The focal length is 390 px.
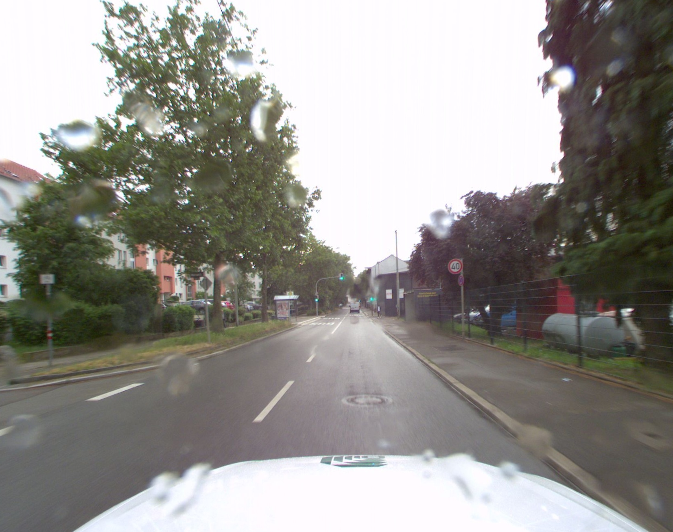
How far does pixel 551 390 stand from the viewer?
5993mm

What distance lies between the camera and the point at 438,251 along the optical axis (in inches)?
656

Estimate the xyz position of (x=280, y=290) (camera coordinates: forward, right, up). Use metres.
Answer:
(73.35, -10.40, -4.66)

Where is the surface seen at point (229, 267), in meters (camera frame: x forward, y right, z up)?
(23.84, -6.36, -0.15)

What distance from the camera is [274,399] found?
6.68m

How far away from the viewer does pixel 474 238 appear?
687 inches

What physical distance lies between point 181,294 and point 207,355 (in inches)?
2665

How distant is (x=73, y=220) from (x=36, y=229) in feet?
8.18

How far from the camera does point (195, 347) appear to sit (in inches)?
529

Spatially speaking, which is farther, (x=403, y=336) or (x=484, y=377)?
(x=403, y=336)

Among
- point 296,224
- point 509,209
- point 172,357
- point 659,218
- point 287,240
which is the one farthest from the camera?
point 296,224

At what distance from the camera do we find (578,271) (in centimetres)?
786

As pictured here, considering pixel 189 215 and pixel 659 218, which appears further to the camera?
pixel 189 215

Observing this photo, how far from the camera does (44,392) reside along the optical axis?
26.4 ft

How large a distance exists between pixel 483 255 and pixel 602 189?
872 cm

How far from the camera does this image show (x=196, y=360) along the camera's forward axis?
11.9 m

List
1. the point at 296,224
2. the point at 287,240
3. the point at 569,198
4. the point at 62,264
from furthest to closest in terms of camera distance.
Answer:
the point at 296,224
the point at 287,240
the point at 62,264
the point at 569,198

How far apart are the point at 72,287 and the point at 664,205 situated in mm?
22877

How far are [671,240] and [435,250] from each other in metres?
10.2

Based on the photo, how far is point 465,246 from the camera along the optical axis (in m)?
16.3

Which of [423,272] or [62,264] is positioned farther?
[62,264]

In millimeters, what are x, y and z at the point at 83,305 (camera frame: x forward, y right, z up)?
(17264, -10916, -1756)

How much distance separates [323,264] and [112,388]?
2239 inches
